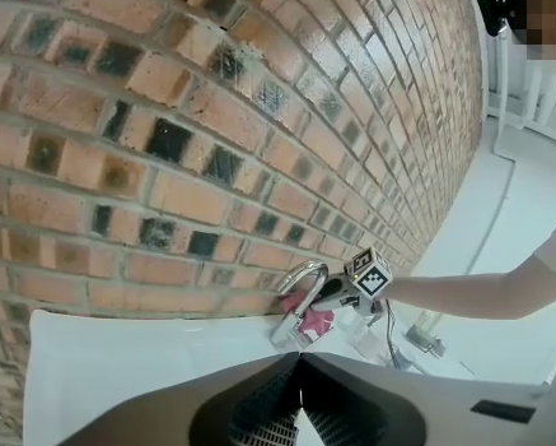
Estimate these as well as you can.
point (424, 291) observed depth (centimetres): 34
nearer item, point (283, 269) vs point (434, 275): point (283, 269)
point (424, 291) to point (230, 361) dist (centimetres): 45
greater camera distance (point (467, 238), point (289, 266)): point (467, 238)
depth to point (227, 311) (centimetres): 39
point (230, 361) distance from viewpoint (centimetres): 33
